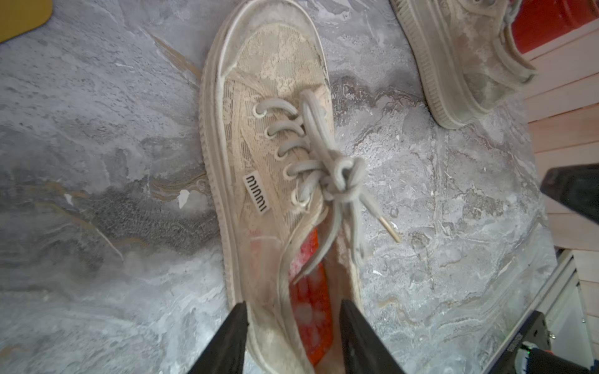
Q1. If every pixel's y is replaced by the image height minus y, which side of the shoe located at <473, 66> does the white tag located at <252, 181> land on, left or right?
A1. Left.

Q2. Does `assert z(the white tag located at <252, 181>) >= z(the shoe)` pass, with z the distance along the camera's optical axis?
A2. No.

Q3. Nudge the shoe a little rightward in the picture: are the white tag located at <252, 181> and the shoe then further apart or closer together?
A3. Further apart.

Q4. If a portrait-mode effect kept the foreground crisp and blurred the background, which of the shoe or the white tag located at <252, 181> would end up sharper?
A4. The white tag.

